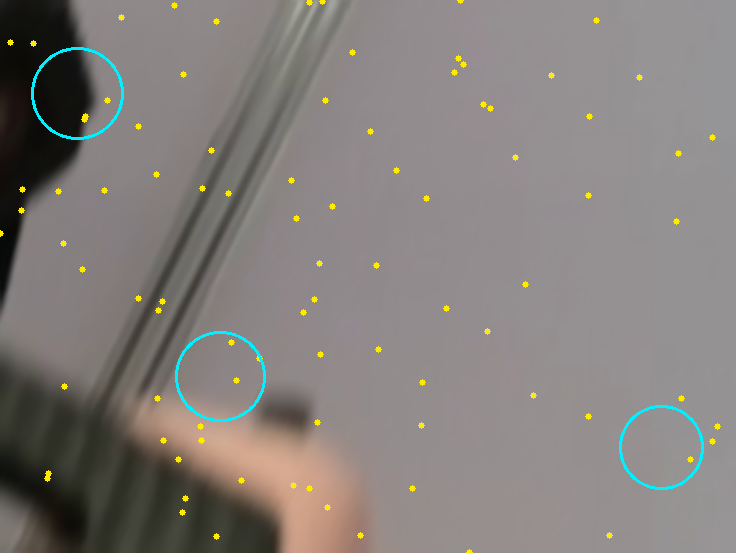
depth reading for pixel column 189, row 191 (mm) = 892
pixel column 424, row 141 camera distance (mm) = 842
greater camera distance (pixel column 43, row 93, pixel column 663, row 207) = pixel column 663, row 207
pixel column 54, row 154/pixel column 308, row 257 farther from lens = pixel column 308, row 257
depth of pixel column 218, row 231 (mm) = 895
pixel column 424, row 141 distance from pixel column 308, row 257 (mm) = 107
